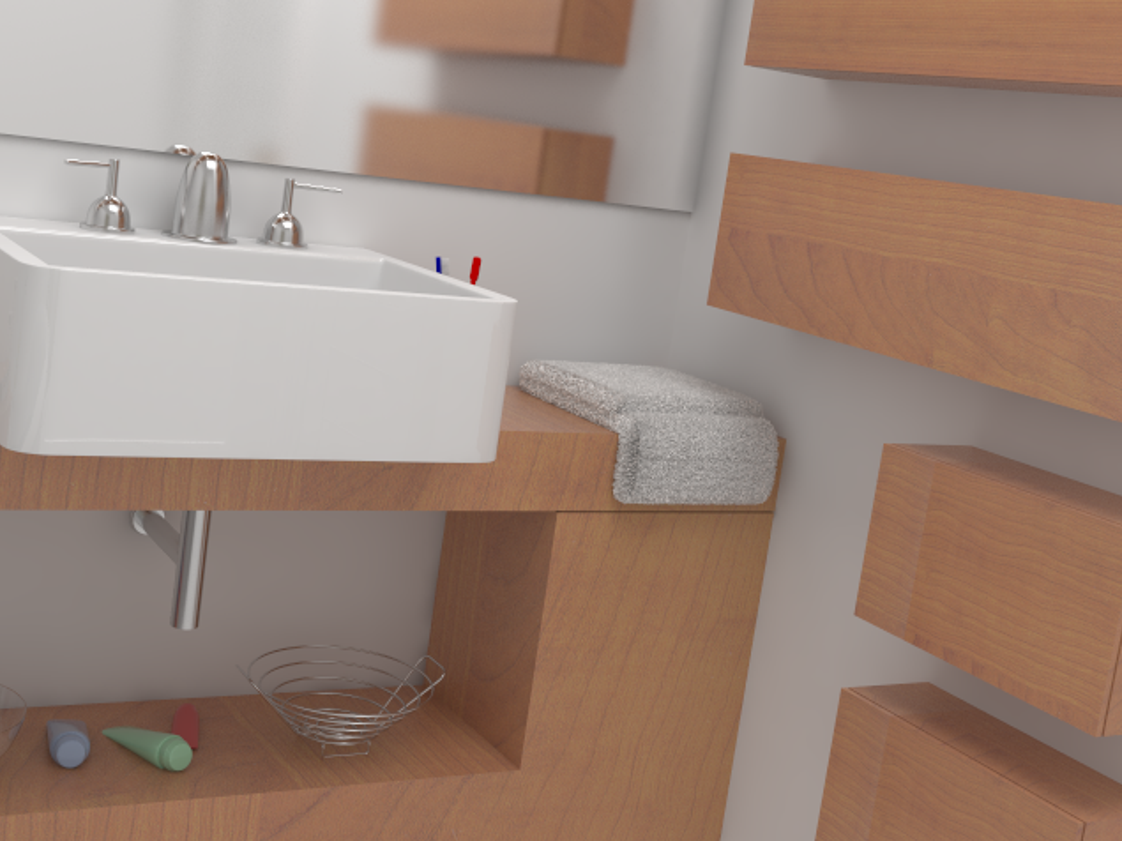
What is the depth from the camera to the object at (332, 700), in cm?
243.8
